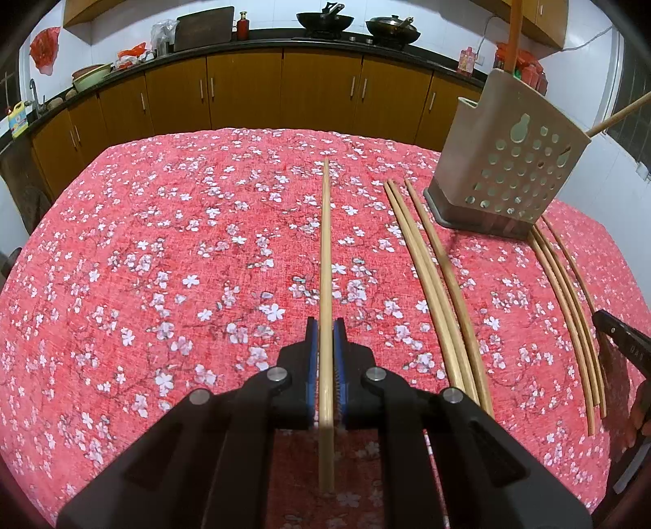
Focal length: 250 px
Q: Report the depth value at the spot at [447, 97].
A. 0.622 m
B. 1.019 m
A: B
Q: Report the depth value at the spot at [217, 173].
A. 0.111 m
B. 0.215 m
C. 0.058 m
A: B
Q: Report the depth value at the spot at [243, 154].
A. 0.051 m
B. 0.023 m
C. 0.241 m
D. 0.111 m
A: C
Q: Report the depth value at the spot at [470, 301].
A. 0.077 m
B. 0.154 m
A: B
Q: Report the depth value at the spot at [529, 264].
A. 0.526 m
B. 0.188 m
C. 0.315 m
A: B
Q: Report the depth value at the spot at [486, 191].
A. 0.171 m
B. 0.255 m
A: A
